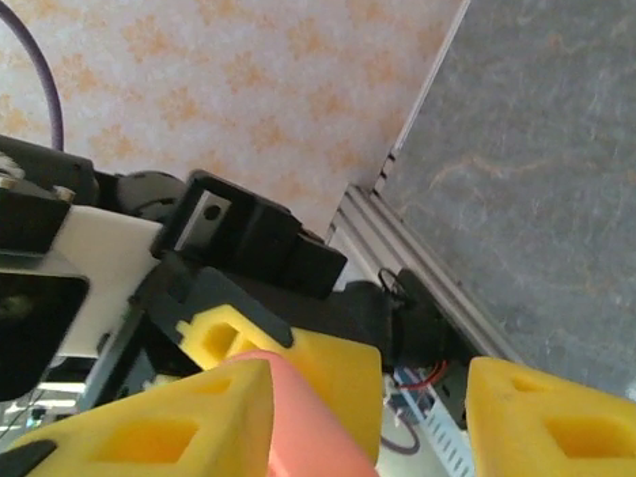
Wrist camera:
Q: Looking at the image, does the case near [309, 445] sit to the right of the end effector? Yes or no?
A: No.
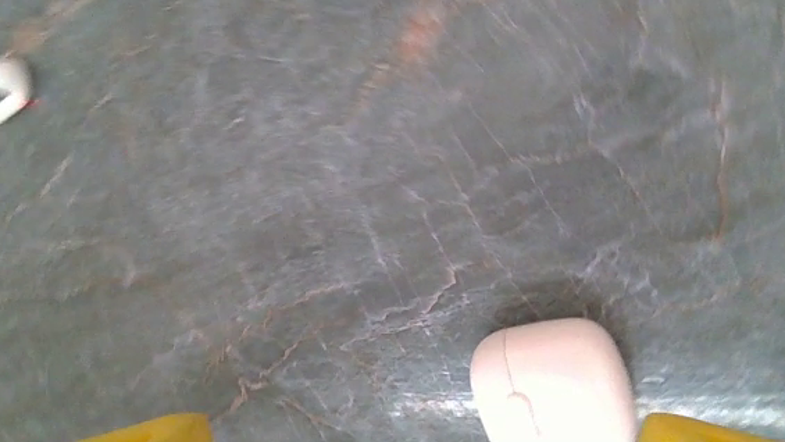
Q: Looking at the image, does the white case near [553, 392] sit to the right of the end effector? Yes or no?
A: Yes.
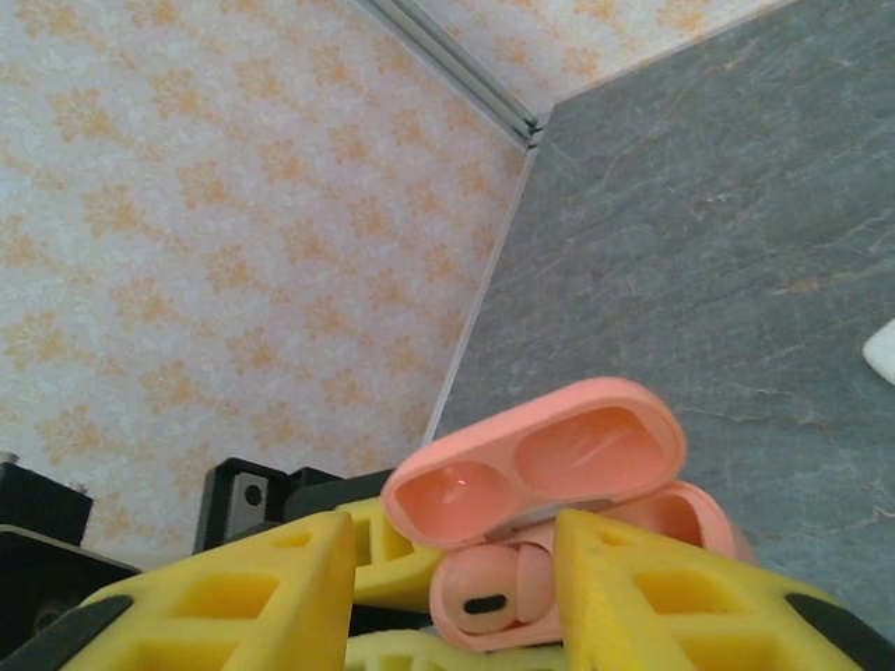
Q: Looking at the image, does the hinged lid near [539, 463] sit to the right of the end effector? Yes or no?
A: Yes.
